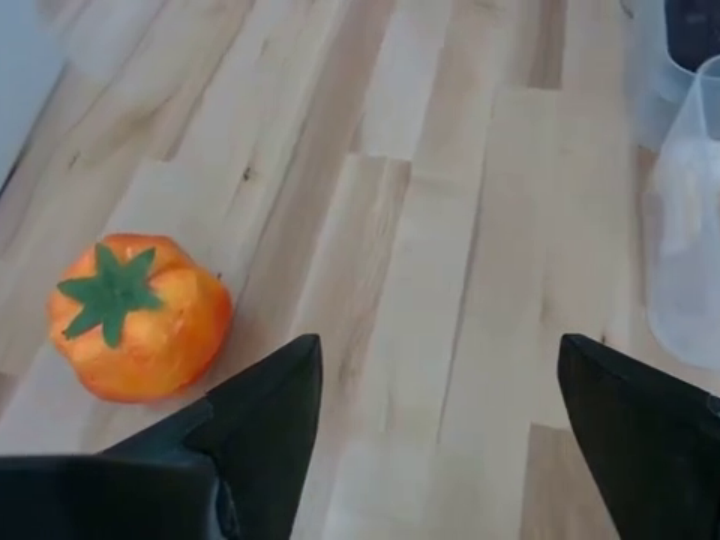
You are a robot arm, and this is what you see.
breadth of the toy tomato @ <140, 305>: 7.3 cm.
